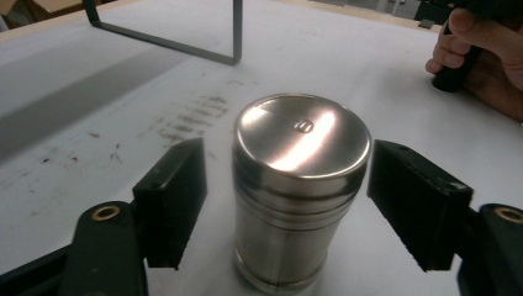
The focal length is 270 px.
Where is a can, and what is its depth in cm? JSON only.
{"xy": [300, 185], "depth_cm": 6.6}
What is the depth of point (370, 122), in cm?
21.6
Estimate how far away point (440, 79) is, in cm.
25.7
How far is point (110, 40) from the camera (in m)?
0.308
